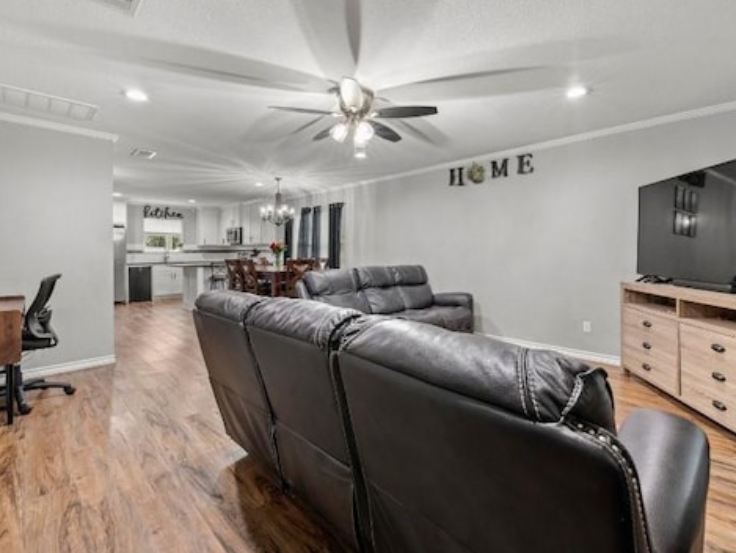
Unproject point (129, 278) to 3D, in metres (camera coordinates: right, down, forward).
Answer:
(-5.11, 0.03, 9.01)

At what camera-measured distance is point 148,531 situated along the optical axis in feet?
5.85

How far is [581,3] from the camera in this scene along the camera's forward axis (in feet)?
6.24

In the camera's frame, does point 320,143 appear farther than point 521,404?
Yes

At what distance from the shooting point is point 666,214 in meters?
3.26

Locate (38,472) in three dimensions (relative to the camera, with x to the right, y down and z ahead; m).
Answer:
(-1.74, 1.03, 2.29)

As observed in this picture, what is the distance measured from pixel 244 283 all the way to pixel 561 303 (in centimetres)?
515

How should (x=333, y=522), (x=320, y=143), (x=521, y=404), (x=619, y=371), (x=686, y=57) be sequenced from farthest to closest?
1. (x=320, y=143)
2. (x=619, y=371)
3. (x=686, y=57)
4. (x=333, y=522)
5. (x=521, y=404)

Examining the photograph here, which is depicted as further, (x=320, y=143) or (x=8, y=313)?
(x=320, y=143)

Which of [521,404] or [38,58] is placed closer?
[521,404]

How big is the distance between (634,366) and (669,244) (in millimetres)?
1104

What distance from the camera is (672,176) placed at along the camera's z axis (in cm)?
349

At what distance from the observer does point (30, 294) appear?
13.1 ft

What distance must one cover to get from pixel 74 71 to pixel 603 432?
12.0 feet

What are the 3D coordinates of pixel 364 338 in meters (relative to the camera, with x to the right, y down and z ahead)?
(0.00, 0.17, 1.09)

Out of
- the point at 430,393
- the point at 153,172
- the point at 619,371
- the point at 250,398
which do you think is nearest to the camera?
the point at 430,393

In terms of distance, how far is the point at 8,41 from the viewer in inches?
96.4

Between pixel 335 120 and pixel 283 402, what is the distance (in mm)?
2998

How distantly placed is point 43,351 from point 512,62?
15.6 feet

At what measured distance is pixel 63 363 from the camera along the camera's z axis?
412 cm

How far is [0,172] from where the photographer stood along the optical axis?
12.4 feet

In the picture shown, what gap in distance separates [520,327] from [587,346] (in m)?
0.81

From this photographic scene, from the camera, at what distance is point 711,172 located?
279 centimetres
